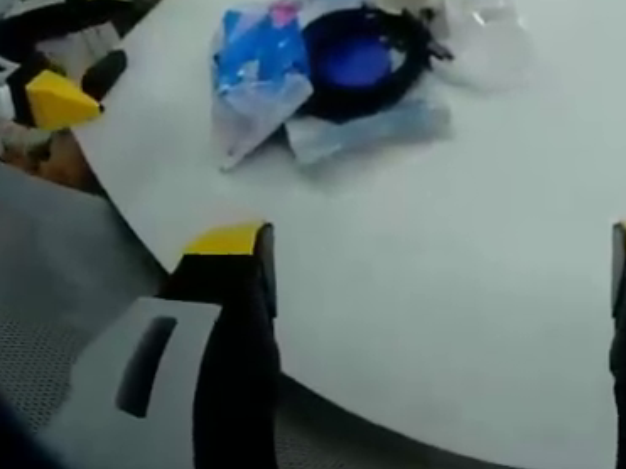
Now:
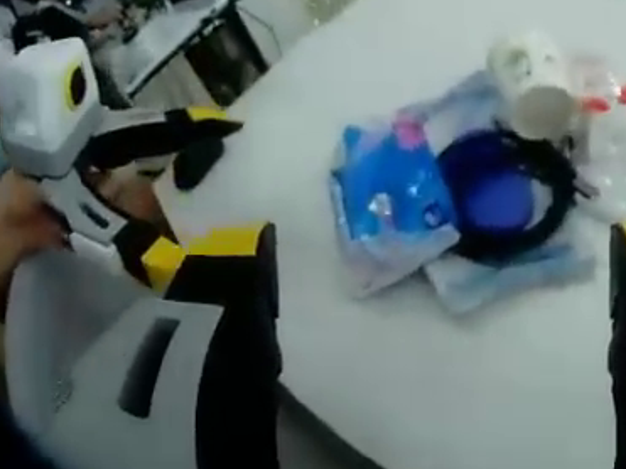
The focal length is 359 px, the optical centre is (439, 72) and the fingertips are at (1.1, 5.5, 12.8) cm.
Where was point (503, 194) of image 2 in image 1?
[361, 59]
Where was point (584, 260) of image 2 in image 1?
[433, 112]
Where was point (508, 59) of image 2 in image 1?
out of view
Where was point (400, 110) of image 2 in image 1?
out of view
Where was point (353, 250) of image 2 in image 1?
[219, 109]
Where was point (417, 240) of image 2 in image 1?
[274, 88]
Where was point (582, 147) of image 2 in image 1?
[442, 18]
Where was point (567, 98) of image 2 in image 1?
out of view
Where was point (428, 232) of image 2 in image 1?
[283, 83]
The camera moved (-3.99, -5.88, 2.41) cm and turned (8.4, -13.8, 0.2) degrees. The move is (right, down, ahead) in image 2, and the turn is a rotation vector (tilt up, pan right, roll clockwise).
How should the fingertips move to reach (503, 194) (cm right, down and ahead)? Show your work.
Match in image 1: (361, 59)
Lens distortion: too large to triangulate
Depth ≈ 25.0 cm
Right of the camera ≈ 4.7 cm
Down from the camera ≈ 9.0 cm
From the fingertips = (right, down, depth) − fingertips = (4.7, 9.0, 25.0) − (1.1, 5.5, 12.8) = (3.6, 3.5, 12.2) cm
Between the fingers? no
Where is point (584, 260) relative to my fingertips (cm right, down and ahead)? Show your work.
Match in image 1: (433, 112)
Lens distortion: too large to triangulate
Depth ≈ 19.2 cm
Right of the camera ≈ 9.2 cm
Down from the camera ≈ 11.9 cm
From the fingertips = (right, down, depth) − fingertips = (9.2, 11.9, 19.2) − (1.1, 5.5, 12.8) = (8.1, 6.4, 6.4) cm
Between the fingers? no
